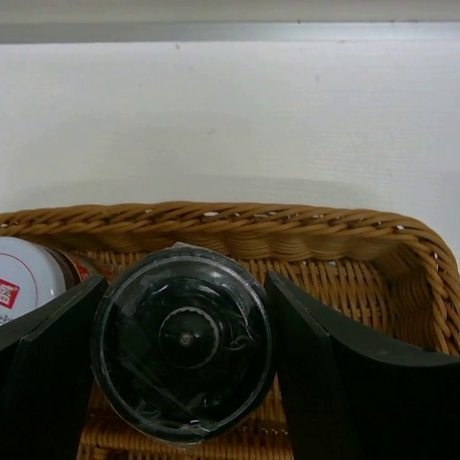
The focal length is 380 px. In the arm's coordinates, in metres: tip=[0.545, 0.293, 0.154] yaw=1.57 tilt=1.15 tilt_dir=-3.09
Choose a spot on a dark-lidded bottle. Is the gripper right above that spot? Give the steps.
Dark-lidded bottle: pixel (182, 339)
Spot straight below the gripper: (185, 282)
Error right in the picture ≈ 0.004 m
Error up in the picture ≈ -0.022 m
Picture right, in the arm's axes = (cos(yaw), sin(yaw)) = (cos(1.57), sin(1.57)) = (0.001, 1.000)
Picture up, in the arm's axes = (-sin(yaw), cos(yaw)) = (-1.000, 0.001)
Move = error right × picture right + error up × picture up = 0.004 × (0.001, 1.000) + (-0.022) × (-1.000, 0.001) = (0.022, 0.004) m
Goal = tip + move = (0.545, 0.293) + (0.022, 0.004) = (0.567, 0.297) m
Length of the move = √(0.022² + 0.004²) = 0.022 m
Lined up (within 0.02 m)? 0.022 ≥ 0.02, so no
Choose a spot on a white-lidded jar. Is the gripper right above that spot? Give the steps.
White-lidded jar: pixel (0, 288)
Spot straight below the gripper: (185, 282)
Error right in the picture ≈ -0.091 m
Error up in the picture ≈ 0.002 m
Picture right, in the arm's axes = (cos(yaw), sin(yaw)) = (cos(1.57), sin(1.57)) = (0.001, 1.000)
Picture up, in the arm's axes = (-sin(yaw), cos(yaw)) = (-1.000, 0.001)
Move = error right × picture right + error up × picture up = -0.091 × (0.001, 1.000) + 0.002 × (-1.000, 0.001) = (-0.002, -0.091) m
Goal = tip + move = (0.545, 0.293) + (-0.002, -0.091) = (0.543, 0.202) m
Length of the move = √((-0.002)² + (-0.091)²) = 0.091 m
Lined up (within 0.02 m)? 0.091 ≥ 0.02, so no
